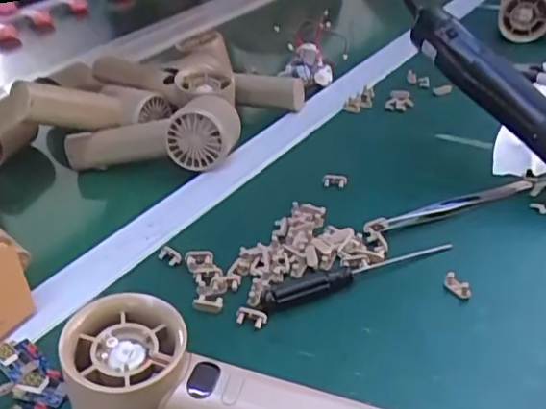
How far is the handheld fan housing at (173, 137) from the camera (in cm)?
53.5
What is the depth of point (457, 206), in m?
0.431
